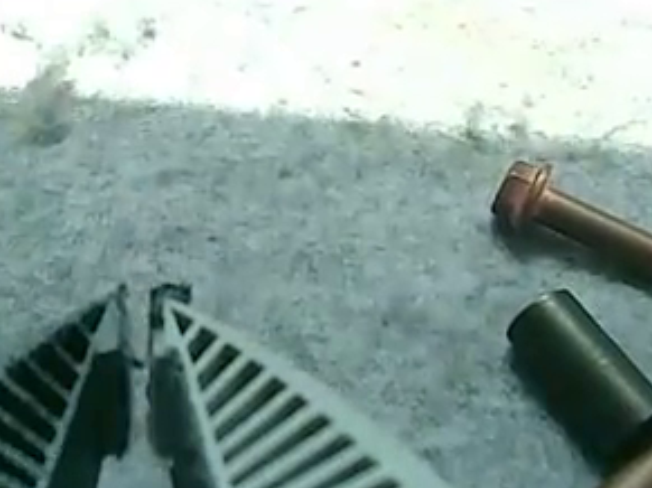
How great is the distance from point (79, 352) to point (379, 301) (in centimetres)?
13.9

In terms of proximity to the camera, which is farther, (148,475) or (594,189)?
(594,189)

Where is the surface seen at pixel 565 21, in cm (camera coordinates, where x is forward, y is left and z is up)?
(33.1, -7.6, 7.1)

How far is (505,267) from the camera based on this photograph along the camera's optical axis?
0.877ft

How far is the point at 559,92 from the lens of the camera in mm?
310

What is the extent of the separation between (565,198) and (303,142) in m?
0.072

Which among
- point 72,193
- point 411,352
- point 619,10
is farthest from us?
point 619,10

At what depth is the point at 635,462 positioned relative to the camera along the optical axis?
0.228 m

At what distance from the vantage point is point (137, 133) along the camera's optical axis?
284 mm

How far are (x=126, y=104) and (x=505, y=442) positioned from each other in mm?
140

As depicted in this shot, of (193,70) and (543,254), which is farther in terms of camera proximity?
(193,70)

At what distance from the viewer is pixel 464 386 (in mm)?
244

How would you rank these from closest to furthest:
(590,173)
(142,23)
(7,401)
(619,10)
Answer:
(7,401), (590,173), (142,23), (619,10)

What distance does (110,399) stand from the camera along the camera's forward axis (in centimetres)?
12.5

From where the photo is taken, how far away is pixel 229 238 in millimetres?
264

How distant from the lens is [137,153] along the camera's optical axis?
0.917 feet

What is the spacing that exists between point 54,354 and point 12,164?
6.57 inches

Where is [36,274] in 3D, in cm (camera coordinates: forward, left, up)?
(25.1, 7.3, -0.8)

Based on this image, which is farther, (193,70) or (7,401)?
(193,70)

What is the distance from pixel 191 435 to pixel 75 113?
0.642 feet

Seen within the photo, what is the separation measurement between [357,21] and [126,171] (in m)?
0.096

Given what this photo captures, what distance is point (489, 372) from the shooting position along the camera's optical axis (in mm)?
248

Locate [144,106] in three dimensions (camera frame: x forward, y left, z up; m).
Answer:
(0.291, 0.053, 0.040)
